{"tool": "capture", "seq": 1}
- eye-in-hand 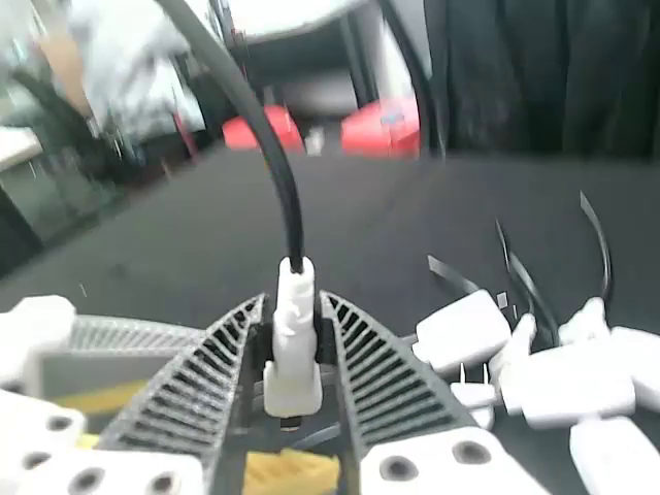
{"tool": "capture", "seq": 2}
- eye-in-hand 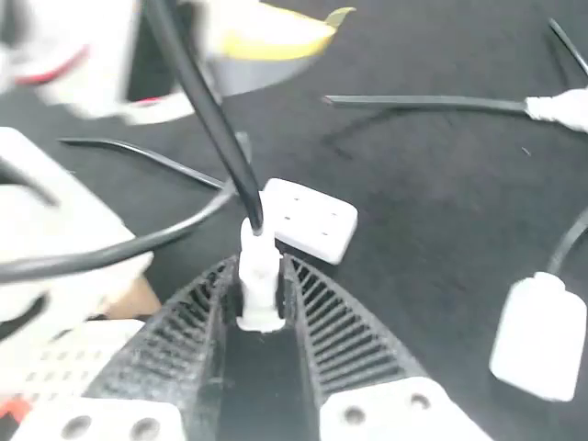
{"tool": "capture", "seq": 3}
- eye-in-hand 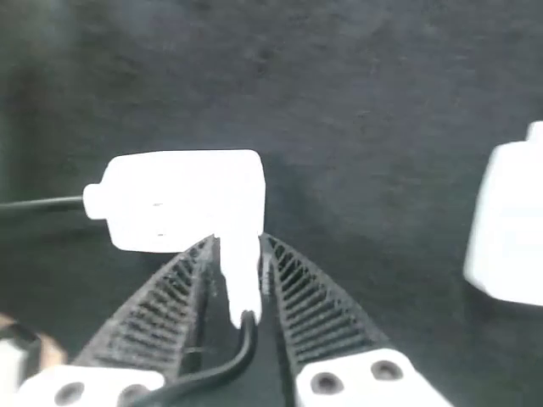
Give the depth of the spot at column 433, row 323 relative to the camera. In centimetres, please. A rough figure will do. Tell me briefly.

I'd say 14 centimetres.

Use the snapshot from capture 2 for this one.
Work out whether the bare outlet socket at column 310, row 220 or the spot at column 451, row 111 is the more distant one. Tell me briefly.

Farther: the spot at column 451, row 111

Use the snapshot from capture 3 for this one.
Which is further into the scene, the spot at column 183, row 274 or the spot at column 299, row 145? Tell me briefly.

Probably the spot at column 299, row 145.

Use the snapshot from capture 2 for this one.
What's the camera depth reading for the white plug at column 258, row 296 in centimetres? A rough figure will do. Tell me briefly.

I'd estimate 13 centimetres.

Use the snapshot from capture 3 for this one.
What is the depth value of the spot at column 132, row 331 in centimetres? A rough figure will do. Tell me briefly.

Estimated at 9 centimetres.

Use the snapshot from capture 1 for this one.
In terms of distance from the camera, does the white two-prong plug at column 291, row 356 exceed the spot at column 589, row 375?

No

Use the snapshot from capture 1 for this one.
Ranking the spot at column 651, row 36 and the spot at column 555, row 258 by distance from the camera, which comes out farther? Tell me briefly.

The spot at column 651, row 36, it's more distant.

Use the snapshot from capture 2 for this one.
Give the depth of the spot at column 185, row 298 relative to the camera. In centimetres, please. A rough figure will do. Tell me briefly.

11 centimetres from the camera.

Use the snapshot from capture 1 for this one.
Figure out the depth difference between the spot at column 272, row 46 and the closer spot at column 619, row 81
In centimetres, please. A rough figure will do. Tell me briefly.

119 centimetres behind.

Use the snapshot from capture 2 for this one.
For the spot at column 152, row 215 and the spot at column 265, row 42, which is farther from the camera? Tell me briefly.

Farther: the spot at column 152, row 215

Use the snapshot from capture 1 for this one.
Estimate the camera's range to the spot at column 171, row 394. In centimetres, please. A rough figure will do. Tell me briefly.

The depth is 9 centimetres.

